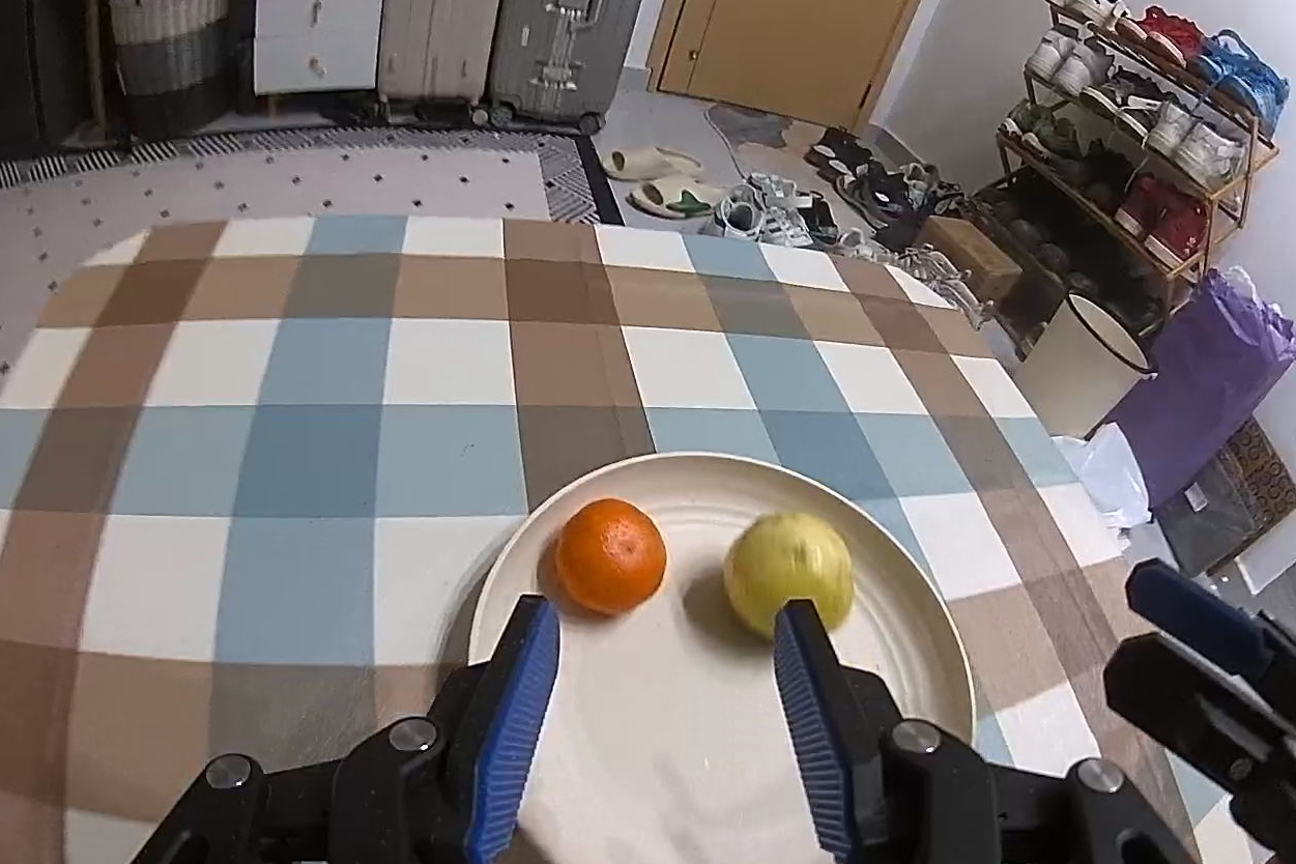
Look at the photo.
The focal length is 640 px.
1. Would a 0.8 inches slot accommodate the orange at (608, 559) widthwise?
[A] Yes
[B] No
[B] No
2. I'd like to know the distance between the plate at (665, 798) and the orange at (608, 559).
[A] 3 inches
[B] 7 inches
[A] 3 inches
3. Which is closer to the camera if you compare the green fruit at (792, 554) and the plate at (665, 798)?
[A] the green fruit
[B] the plate
[B] the plate
